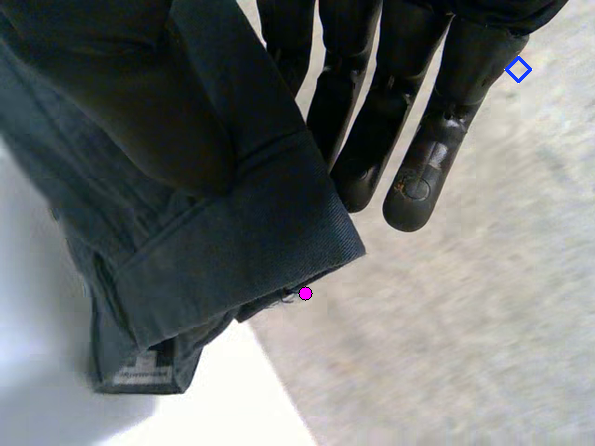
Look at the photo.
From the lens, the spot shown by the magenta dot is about 0.646 metres away.
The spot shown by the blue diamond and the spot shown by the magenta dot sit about 0.492 metres from each other.
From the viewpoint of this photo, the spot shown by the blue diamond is 0.554 metres away.
